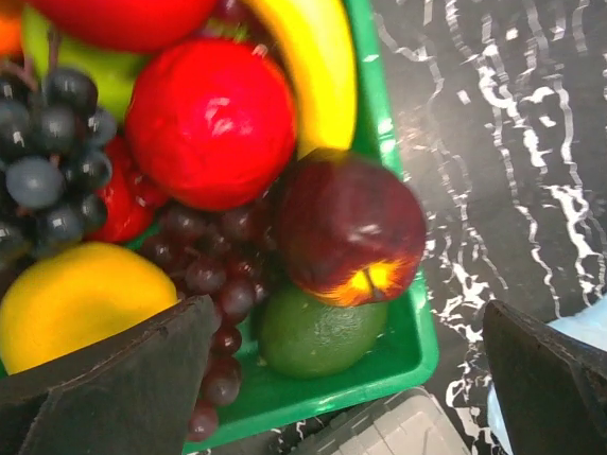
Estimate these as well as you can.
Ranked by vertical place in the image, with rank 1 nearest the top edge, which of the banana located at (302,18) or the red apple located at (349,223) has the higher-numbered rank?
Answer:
the red apple
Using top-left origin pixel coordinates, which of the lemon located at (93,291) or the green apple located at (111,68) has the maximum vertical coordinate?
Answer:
the lemon
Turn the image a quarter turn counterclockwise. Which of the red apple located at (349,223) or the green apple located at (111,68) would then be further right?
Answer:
the red apple
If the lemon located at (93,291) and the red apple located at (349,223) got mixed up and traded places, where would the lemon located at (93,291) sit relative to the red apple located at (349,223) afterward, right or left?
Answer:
right
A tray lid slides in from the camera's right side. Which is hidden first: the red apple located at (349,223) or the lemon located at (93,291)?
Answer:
the red apple
